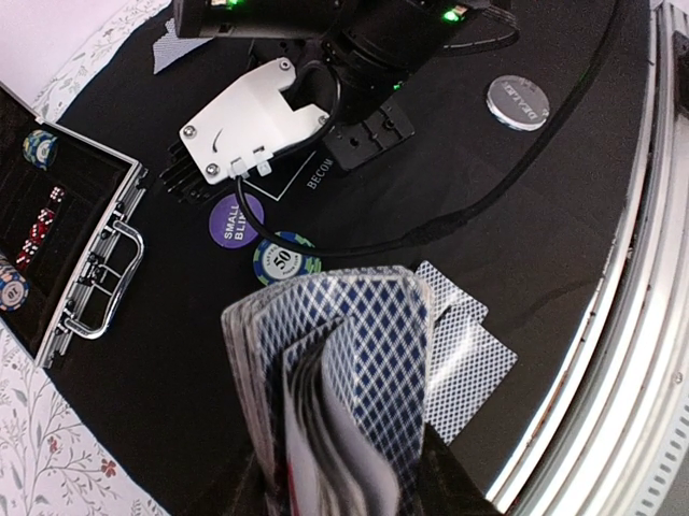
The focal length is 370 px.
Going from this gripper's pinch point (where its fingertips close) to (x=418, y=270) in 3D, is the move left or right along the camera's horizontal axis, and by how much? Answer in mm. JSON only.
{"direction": "right", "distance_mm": 53}

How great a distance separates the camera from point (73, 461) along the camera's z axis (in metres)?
0.235

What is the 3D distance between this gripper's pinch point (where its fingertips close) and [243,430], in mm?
176

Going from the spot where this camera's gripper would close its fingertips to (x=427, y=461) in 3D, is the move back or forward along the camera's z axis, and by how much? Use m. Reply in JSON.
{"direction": "back", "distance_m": 0.023}

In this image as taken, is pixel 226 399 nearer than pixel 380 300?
No

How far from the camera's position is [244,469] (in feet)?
0.221

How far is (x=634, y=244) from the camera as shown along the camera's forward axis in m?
0.251

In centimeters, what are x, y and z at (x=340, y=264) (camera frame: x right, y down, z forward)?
(-0.1, 0.8, 26.4)

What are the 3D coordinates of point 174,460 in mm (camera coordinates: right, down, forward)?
(-129, 160, 232)

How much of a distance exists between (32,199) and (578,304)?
0.531 meters

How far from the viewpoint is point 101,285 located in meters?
0.275

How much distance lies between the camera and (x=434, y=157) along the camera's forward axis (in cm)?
28.3

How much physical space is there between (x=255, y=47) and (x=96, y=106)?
0.297 metres

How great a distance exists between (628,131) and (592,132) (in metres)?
0.050

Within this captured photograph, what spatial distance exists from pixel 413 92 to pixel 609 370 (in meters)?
0.287

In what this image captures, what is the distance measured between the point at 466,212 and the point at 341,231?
0.316ft

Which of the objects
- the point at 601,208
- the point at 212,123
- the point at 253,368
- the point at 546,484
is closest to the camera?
the point at 253,368

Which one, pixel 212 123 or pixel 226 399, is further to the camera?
pixel 226 399

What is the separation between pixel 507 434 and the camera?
0.714 feet

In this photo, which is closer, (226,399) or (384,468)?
(384,468)

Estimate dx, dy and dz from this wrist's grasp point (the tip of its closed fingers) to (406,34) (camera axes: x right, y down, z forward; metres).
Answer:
(0.026, -0.142, 0.038)

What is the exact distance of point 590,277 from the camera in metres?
0.242

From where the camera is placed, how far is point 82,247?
254mm

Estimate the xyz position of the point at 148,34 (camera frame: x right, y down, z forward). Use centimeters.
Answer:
(-25.3, -28.6, 37.5)

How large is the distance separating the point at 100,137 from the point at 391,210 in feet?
1.060

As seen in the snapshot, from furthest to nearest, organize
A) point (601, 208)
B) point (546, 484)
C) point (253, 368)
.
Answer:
point (601, 208), point (546, 484), point (253, 368)

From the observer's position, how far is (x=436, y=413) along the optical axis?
0.226 metres
